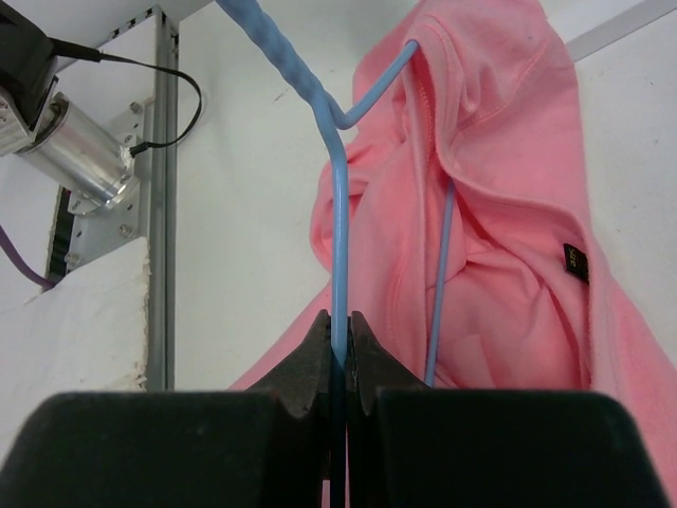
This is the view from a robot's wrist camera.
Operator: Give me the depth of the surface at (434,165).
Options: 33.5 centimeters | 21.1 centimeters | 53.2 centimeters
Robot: 21.1 centimeters
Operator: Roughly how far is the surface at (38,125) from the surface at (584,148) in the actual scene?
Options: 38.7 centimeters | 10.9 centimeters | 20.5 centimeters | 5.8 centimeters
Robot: 38.7 centimeters
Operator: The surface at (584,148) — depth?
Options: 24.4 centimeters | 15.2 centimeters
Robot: 24.4 centimeters
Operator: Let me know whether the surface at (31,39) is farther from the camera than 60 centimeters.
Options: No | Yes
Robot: No
